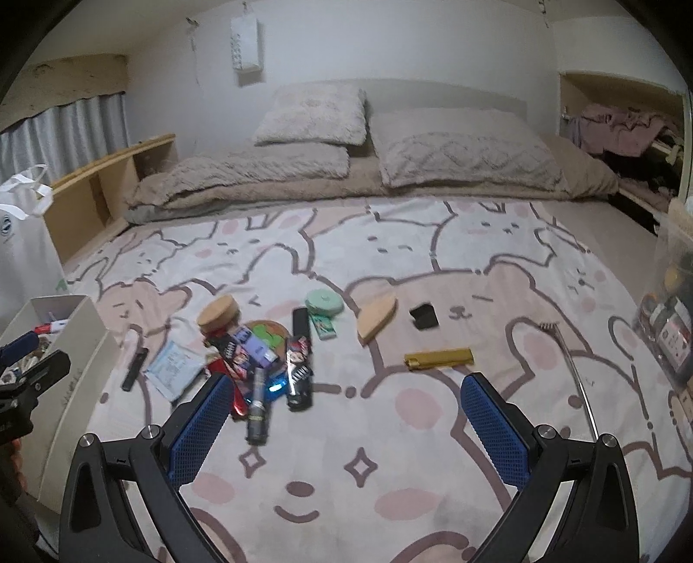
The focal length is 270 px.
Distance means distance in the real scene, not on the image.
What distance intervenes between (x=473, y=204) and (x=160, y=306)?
74.3 cm

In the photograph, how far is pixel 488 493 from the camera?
0.505 ft

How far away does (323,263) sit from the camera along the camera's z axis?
45.2 cm

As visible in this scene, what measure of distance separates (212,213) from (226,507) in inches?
31.05

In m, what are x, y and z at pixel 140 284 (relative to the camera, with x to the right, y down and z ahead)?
(-0.431, -0.027, 0.432)

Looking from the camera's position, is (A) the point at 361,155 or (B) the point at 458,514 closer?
(B) the point at 458,514

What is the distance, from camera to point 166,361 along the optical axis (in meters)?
0.297

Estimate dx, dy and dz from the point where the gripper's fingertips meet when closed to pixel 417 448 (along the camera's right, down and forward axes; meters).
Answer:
(0.059, 0.095, 0.073)

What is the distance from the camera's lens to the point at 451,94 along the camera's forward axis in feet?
2.794

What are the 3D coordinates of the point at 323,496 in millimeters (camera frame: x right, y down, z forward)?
(-21, 162, 173)

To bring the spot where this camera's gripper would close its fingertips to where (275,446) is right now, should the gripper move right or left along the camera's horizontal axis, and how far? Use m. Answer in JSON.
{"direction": "left", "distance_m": 0.068}

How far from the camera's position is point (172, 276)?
0.475 metres

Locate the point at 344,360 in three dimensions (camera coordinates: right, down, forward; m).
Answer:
(-0.005, 0.069, 0.293)

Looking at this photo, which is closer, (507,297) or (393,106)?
(507,297)

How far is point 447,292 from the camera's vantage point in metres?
0.375

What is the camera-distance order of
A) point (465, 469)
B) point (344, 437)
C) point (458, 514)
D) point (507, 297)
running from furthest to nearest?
1. point (507, 297)
2. point (344, 437)
3. point (465, 469)
4. point (458, 514)

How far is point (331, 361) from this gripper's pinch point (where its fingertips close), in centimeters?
16.9

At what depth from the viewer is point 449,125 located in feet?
2.367

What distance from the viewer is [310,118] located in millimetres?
748

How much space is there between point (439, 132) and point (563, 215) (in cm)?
46.2

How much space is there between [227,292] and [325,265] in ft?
0.562

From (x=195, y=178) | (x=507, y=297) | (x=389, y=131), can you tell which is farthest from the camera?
(x=389, y=131)

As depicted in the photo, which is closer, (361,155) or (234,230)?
(234,230)

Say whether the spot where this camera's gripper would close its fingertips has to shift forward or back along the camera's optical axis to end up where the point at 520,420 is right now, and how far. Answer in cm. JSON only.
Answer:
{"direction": "back", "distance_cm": 6.1}

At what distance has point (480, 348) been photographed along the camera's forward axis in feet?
0.932

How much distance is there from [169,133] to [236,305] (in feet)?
4.081

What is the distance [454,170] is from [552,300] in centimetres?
52.7
